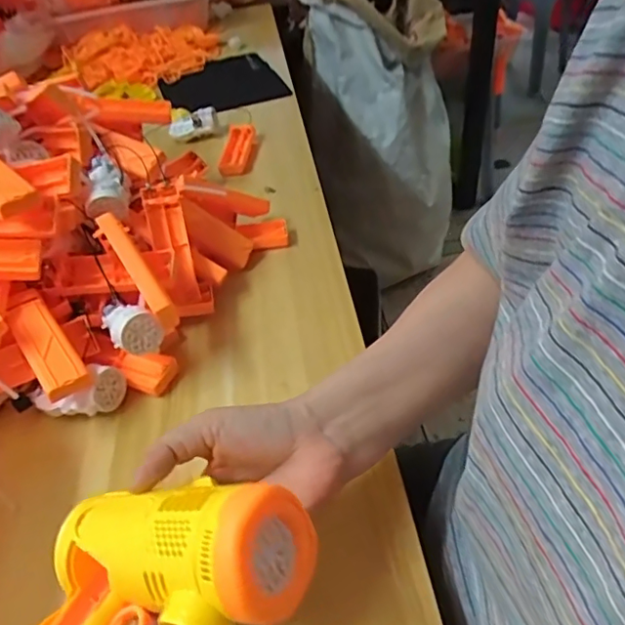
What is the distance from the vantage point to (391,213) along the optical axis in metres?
1.401

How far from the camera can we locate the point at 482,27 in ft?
5.165

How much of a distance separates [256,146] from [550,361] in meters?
0.634

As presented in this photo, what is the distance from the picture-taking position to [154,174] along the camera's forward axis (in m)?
0.532

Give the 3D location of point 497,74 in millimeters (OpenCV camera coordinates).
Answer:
(546, -702, 1642)

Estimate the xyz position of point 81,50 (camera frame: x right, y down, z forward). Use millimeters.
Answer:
(-444, -504, 1069)

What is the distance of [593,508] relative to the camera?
0.206 m

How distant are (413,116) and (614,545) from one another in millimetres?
1266

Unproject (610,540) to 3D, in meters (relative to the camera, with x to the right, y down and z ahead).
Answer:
(0.106, 0.081, 0.197)

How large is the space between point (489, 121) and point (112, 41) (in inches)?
47.91

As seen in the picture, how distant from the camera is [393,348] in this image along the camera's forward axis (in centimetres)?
36.5

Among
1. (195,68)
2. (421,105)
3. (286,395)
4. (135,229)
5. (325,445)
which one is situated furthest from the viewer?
(421,105)

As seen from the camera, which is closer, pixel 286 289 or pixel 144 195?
pixel 144 195

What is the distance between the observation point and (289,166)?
72.3cm

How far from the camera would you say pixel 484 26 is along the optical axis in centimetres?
157.8

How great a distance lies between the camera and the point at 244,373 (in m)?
0.471

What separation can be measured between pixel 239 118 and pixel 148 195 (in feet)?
1.329

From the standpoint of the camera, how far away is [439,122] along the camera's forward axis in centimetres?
148.1

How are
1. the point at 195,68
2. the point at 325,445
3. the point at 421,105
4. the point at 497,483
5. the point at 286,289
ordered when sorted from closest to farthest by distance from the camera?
the point at 497,483 → the point at 325,445 → the point at 286,289 → the point at 195,68 → the point at 421,105

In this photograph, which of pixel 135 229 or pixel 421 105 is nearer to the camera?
pixel 135 229

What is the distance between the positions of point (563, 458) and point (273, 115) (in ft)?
2.405

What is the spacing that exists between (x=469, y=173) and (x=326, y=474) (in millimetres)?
1657

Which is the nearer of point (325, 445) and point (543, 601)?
point (543, 601)
